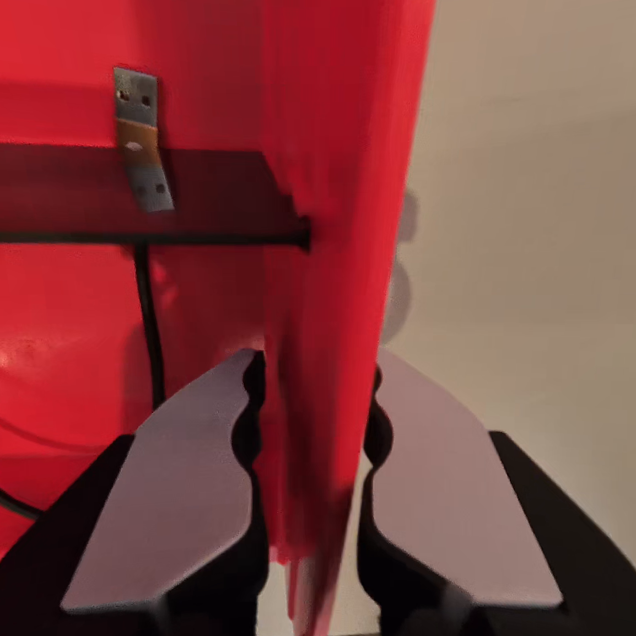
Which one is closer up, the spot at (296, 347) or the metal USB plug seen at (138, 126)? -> the spot at (296, 347)
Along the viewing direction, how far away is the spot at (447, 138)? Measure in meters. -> 0.154 meters
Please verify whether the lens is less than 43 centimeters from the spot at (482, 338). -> yes
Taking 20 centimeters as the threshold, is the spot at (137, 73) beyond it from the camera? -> no
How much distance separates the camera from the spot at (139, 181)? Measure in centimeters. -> 10.7 centimeters
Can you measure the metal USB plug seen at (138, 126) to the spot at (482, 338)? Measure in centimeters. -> 14.8 centimeters
